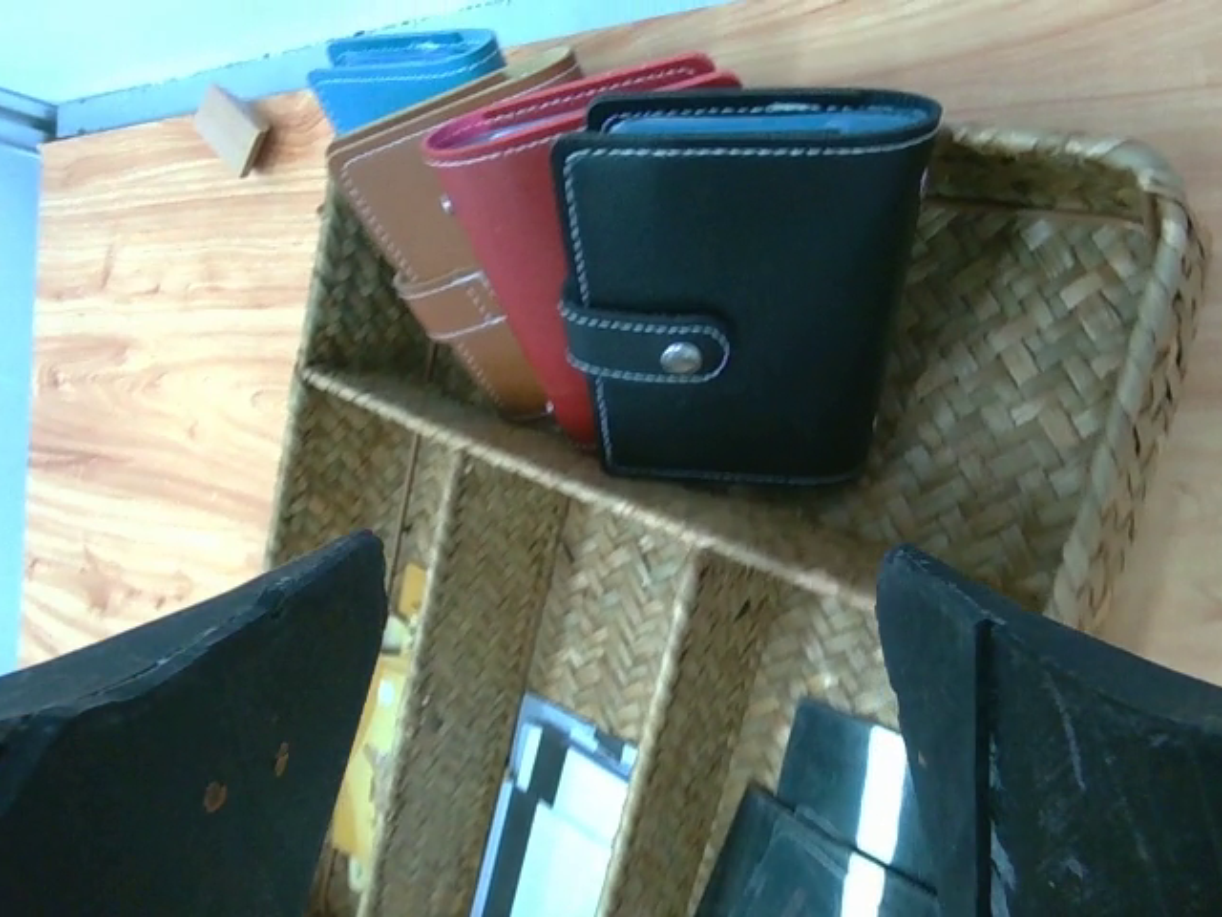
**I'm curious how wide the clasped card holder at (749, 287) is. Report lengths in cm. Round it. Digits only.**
8

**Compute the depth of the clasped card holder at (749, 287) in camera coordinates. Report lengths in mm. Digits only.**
179

